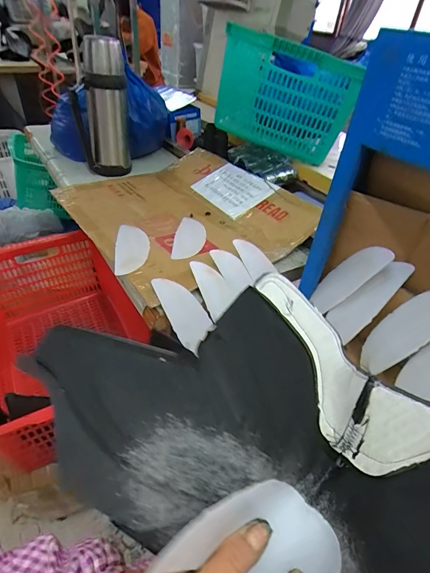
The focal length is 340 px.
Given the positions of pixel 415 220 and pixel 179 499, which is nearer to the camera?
pixel 179 499

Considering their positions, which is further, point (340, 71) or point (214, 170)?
point (214, 170)

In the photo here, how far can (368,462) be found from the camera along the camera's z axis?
0.24 m

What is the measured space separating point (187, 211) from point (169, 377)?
25.63 inches

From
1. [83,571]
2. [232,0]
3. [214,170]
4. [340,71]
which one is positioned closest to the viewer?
[83,571]

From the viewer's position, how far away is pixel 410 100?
0.41 m

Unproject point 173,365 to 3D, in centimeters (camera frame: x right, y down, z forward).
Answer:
(-2.9, 5.6, 23.7)

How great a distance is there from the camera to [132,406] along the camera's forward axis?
218 millimetres

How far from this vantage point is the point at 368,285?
0.55 m

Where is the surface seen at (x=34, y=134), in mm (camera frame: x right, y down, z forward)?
(-652, -552, 1215)

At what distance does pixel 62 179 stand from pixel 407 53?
0.92 metres

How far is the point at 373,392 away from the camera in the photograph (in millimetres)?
239

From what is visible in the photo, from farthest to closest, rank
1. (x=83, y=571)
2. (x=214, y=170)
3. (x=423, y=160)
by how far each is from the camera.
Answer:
(x=214, y=170), (x=423, y=160), (x=83, y=571)

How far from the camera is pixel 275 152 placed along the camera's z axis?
100.1 cm

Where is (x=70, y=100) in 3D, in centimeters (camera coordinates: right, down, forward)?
(-40.8, -52.6, 94.7)

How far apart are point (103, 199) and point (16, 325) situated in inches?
19.47

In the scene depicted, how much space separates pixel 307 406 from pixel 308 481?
0.171ft

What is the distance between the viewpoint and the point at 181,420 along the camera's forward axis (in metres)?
0.22

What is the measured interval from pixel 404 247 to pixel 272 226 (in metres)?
0.31

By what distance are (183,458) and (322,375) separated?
13.6 centimetres

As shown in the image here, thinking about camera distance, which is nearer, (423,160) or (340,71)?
(423,160)

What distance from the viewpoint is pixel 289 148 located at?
0.98 meters

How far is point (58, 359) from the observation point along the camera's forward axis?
212 millimetres
